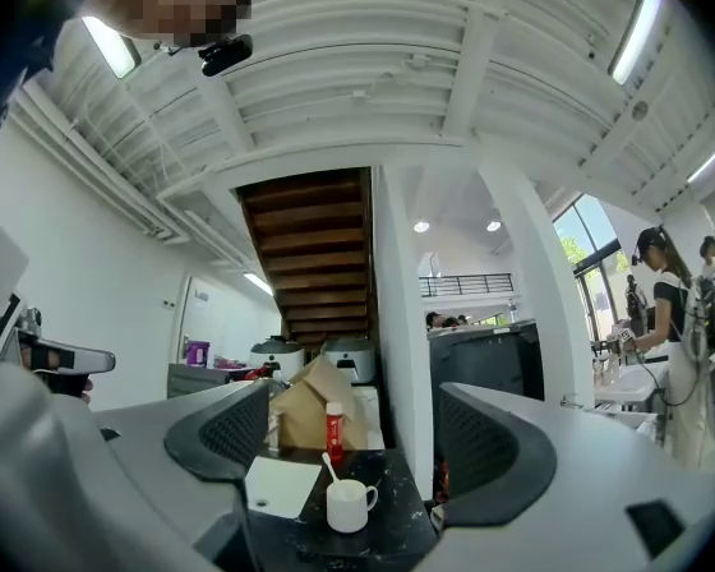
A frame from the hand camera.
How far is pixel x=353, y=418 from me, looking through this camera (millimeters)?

669

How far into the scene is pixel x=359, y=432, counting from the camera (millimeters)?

717

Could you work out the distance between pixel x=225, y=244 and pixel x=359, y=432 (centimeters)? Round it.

246

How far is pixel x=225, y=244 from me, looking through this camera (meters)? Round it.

2.10

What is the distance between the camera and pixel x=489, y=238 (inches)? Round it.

219

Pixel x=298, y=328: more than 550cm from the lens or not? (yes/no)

no

